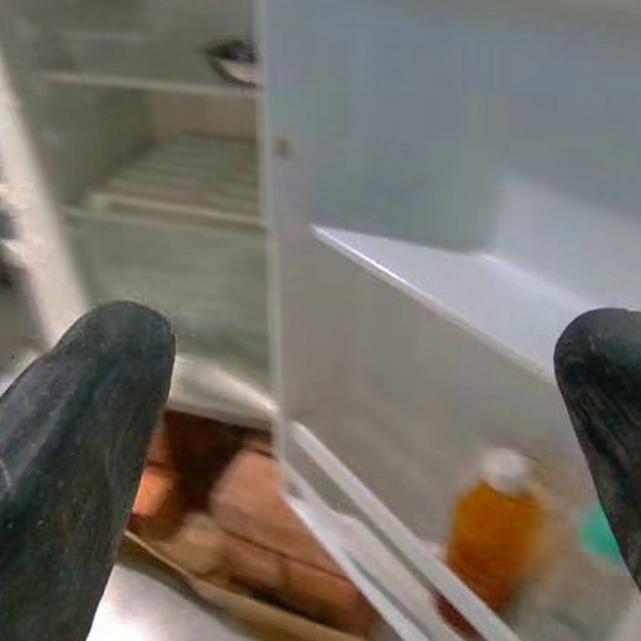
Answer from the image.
Of the orange bottle and the white cap at (505, 469), the smaller one in real life is the white cap.
To get the orange bottle at (495, 522) to the position of the white cap at (505, 469), move it in camera terms 0.1 inches right, 1.6 inches up and 0.6 inches back.
